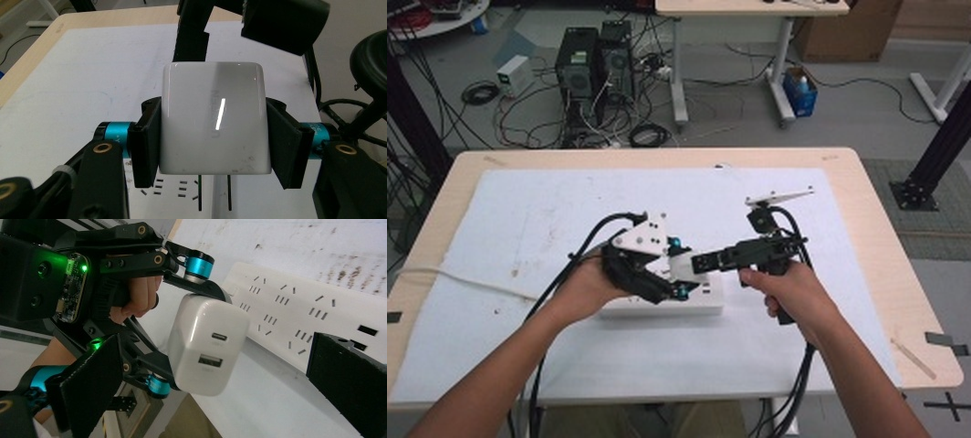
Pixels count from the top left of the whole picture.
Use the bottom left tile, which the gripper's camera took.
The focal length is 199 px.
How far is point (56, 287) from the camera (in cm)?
10.7
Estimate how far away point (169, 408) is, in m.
1.584
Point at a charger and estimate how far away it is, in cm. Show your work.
Location: (205, 343)
Endpoints: (189, 392), (219, 302)
Span in pixels = sqrt((219 - 189)^2 + (392 - 302)^2) = 95 px
True span ≈ 3.7 cm
Distance = focal length * true span / span in pixels = 199 * 3.7 / 95 = 7.8 cm
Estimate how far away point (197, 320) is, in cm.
7.3
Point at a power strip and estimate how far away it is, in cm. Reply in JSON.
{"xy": [311, 314], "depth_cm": 19.4}
